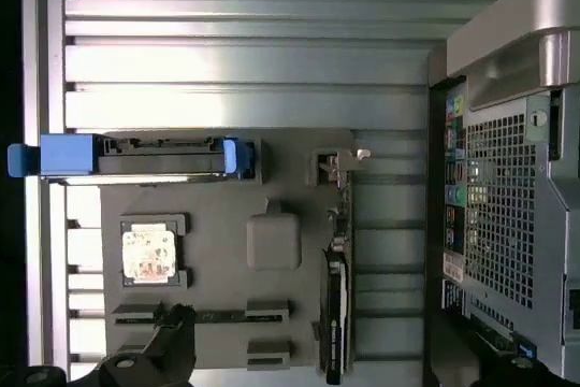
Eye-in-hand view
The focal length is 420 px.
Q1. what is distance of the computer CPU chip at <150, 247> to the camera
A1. 13.8 in

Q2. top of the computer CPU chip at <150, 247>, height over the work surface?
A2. 0.8 in

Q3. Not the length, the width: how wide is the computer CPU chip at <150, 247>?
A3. 1.9 in

